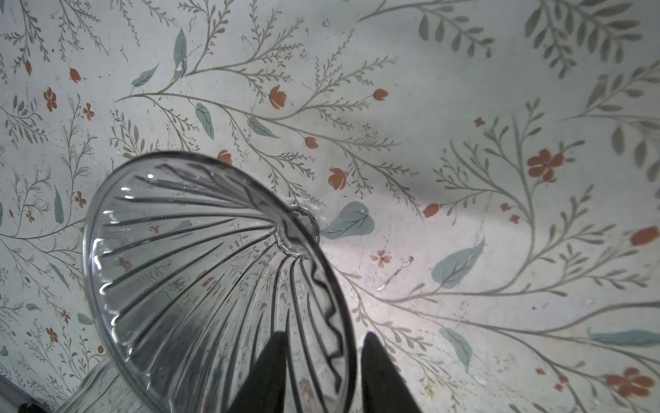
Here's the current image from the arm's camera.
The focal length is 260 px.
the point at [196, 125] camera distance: 17 cm
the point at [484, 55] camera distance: 12 cm
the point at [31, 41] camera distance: 20 cm
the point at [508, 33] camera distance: 11 cm
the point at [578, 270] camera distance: 12 cm
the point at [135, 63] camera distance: 17 cm
